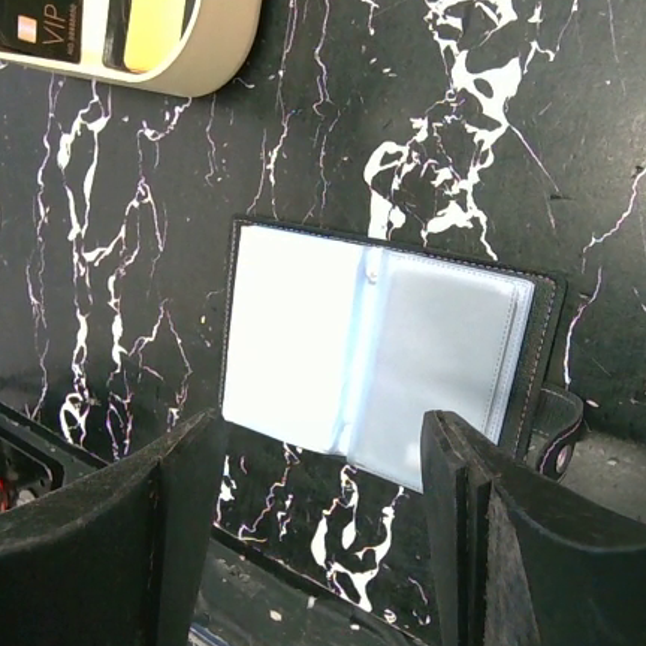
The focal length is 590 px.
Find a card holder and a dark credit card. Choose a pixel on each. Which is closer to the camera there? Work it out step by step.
Card holder: at (358, 334), depth: about 25.8 cm
Dark credit card: at (35, 23), depth: about 30.3 cm
Comparison: 25.8 < 30.3
Closer to the camera: card holder
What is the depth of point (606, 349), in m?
0.213
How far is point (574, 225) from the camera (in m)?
0.213
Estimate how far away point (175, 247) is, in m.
0.315
